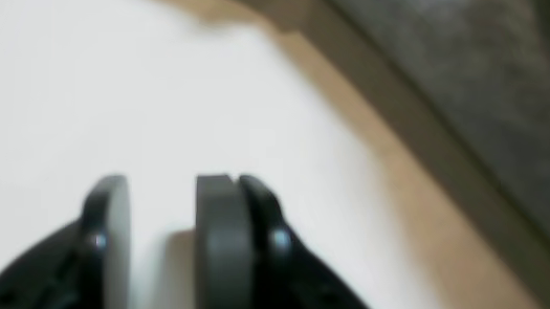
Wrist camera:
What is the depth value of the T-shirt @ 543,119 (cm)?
Somewhere near 12.4 cm.
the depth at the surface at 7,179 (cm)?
I'd estimate 13.3 cm.
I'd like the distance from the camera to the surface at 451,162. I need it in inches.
5.0 in, roughly.
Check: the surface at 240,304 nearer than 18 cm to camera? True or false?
True
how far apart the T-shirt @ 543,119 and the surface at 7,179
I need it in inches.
Around 4.7 in, point to point.
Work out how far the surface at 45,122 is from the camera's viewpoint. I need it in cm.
The camera is 14.1 cm from the surface at 45,122.
